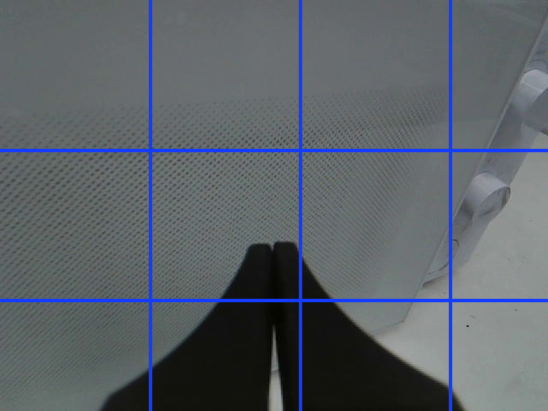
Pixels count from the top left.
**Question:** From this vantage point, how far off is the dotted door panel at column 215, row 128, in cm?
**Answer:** 16.0 cm.

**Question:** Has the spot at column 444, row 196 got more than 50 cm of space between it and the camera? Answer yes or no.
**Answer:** No.

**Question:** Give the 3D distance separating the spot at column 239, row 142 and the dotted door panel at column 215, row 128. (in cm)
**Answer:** 1.2 cm.

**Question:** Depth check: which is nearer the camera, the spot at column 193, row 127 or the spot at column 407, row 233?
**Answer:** The spot at column 193, row 127.

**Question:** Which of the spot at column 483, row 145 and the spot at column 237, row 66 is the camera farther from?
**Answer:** The spot at column 483, row 145.

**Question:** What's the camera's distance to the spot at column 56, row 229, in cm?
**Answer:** 15.4 cm.

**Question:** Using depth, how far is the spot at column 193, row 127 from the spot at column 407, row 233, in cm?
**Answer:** 15.3 cm.

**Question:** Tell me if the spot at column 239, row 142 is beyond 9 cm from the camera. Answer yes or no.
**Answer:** Yes.

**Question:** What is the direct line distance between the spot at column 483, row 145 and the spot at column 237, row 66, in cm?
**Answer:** 15.3 cm.

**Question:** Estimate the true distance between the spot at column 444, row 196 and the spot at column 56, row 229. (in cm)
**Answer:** 20.1 cm.

